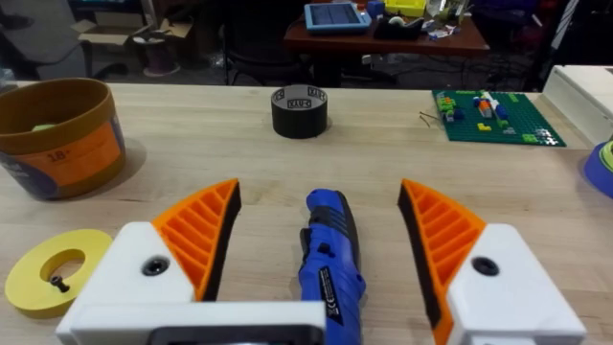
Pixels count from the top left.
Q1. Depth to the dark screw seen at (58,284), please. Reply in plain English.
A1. Depth: 30.0 cm.

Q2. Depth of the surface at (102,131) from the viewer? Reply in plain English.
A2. The surface at (102,131) sits about 40.9 cm away.

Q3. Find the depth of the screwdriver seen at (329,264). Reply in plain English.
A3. About 29.6 cm from the camera.

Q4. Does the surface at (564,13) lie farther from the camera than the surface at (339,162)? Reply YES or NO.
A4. YES

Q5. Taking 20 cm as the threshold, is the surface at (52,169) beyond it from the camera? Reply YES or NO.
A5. YES

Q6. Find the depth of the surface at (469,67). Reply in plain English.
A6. About 305.9 cm from the camera.

